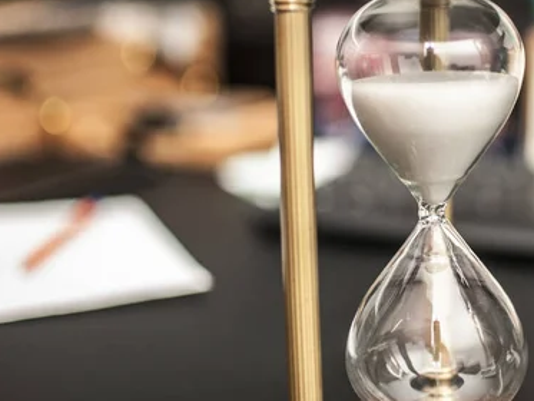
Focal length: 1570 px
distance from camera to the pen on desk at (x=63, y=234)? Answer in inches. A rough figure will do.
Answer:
about 43 in
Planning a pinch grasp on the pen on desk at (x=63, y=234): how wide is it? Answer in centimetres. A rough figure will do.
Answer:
about 1 cm
